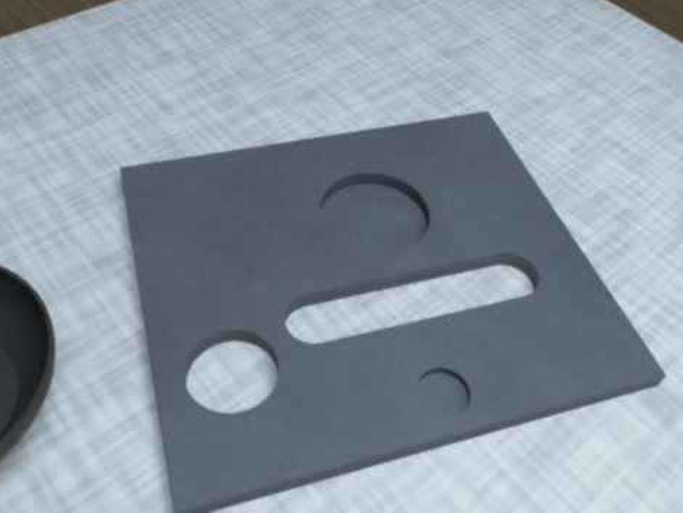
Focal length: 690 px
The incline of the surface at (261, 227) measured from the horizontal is 0 degrees.
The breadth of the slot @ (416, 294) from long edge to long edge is 2 cm.
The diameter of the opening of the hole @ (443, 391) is 2 cm.
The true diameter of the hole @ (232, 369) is 3 cm.
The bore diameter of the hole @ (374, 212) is 5 cm.
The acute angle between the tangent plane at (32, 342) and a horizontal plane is 48 degrees.
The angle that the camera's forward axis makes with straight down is 39 degrees.
